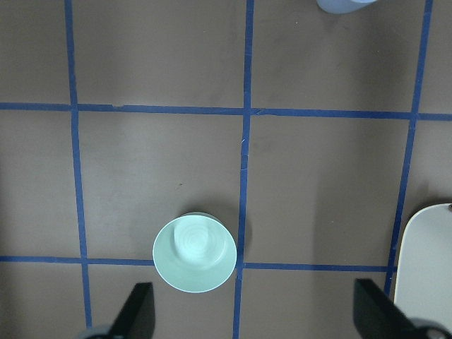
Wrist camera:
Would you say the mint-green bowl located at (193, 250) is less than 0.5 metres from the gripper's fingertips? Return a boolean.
true
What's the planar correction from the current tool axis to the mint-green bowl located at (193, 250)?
left by 0.066 metres and down by 0.101 metres
